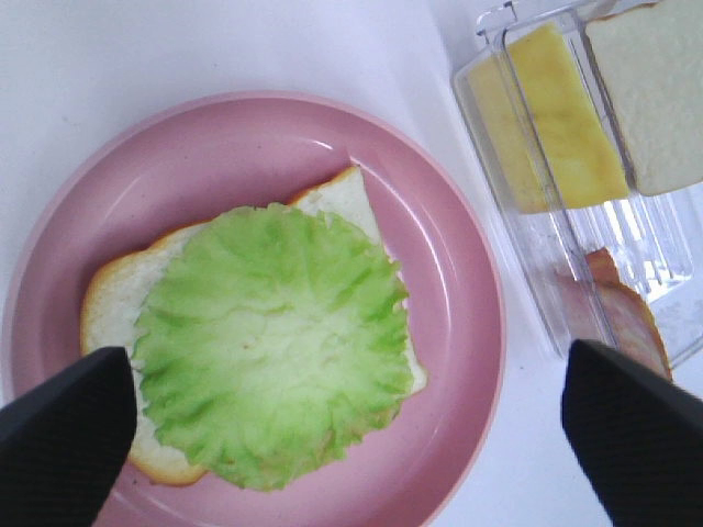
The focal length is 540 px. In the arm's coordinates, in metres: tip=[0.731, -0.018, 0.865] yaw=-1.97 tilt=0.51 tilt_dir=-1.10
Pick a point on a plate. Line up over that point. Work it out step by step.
Plate: pixel (209, 156)
Going straight down, the gripper lands at: (253, 319)
Error right in the image ≈ -0.017 m
Error up in the image ≈ 0.069 m
Image right, in the arm's axes = (cos(yaw), sin(yaw)) = (cos(-1.97), sin(-1.97)) = (-0.389, -0.921)
Image up, in the arm's axes = (-sin(yaw), cos(yaw)) = (0.921, -0.389)
Move = error right × image right + error up × image up = -0.017 × (-0.389, -0.921) + 0.069 × (0.921, -0.389) = (0.070, -0.011) m
Target = tip + move = (0.731, -0.018) + (0.070, -0.011) = (0.801, -0.029) m
Length of the move = √(0.070² + (-0.011)²) = 0.071 m
Already lined up (within 0.02 m)? 0.071 ≥ 0.02, so no
